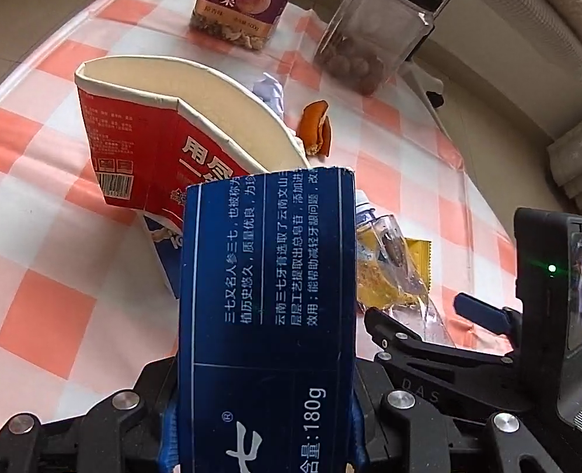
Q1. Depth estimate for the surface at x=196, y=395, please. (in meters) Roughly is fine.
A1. 0.08 m

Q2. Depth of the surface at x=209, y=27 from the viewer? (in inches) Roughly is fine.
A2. 14 in

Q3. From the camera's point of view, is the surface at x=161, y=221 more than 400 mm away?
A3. no

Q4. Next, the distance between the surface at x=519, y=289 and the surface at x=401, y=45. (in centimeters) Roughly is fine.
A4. 32 cm

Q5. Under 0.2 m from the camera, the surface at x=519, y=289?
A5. yes

